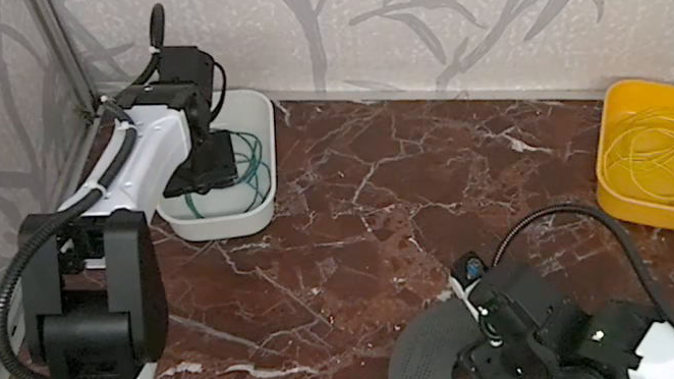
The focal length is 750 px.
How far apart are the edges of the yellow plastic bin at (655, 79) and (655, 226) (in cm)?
25.0
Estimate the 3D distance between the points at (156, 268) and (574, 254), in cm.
62.3
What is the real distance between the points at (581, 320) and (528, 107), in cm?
61.5
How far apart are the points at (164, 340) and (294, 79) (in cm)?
70.1
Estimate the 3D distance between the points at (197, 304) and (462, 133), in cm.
47.8
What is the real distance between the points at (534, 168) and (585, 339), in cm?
56.5
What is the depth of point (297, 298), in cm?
100.1
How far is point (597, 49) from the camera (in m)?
1.219
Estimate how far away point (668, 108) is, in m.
1.175
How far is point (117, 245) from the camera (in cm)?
57.1
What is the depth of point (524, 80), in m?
1.262
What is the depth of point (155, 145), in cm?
68.4
